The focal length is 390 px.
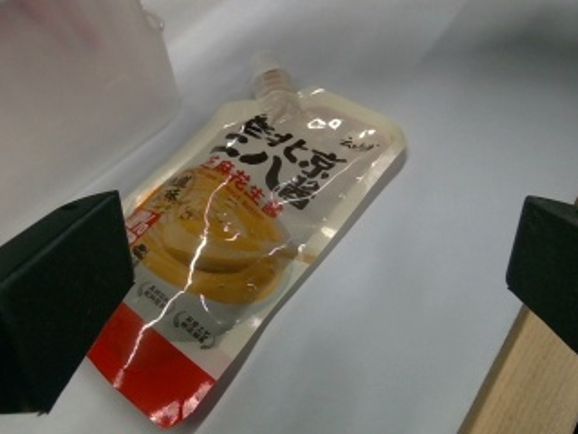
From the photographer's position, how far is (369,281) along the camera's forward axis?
15.8 centimetres

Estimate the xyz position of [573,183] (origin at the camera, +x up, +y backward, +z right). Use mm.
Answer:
(15, -174, 128)

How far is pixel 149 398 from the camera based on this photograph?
131 millimetres

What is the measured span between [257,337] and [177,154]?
0.10 metres

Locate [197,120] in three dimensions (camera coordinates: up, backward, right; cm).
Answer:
(5.5, -22.4, -5.2)

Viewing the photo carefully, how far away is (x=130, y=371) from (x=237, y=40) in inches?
8.62

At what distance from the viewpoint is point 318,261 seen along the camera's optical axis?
163mm

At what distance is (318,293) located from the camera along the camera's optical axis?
157 millimetres

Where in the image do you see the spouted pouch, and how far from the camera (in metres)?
(239, 245), 0.155 metres

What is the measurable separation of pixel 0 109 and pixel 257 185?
0.10 m

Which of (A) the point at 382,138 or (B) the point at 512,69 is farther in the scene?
(B) the point at 512,69

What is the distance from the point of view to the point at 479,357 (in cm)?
13.7

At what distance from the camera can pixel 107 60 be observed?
172mm

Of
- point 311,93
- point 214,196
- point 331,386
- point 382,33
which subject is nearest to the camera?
point 331,386

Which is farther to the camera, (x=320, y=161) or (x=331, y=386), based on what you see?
(x=320, y=161)

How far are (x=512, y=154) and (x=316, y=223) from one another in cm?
10.3

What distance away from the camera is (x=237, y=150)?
0.18 m

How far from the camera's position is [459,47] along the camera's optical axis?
0.783 ft
